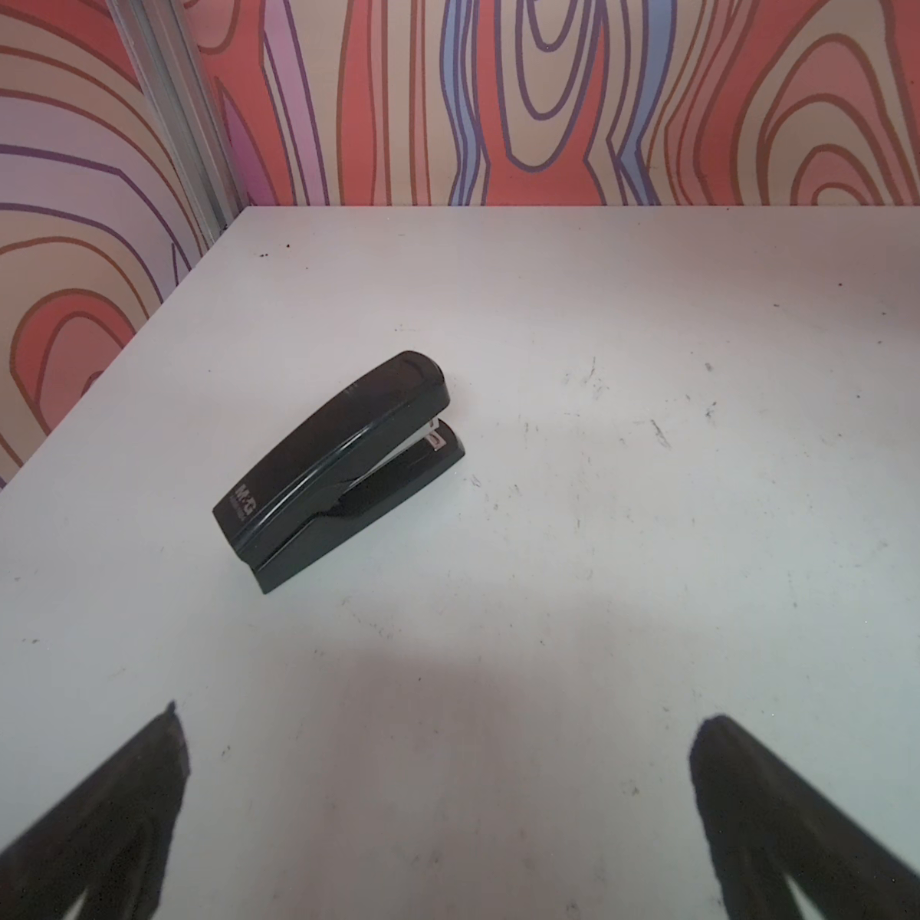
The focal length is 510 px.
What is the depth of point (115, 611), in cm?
20.3
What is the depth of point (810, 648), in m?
0.170
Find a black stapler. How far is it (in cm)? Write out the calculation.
Location: (373, 445)
Endpoints: (231, 544), (447, 393)
Size in pixels = √((447 - 231)² + (544 - 393)²) = 264 px
True size ≈ 9.7 cm
Distance = focal length · true size / size in pixels = 510 · 9.7 / 264 = 18.7 cm
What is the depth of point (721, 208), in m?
0.358
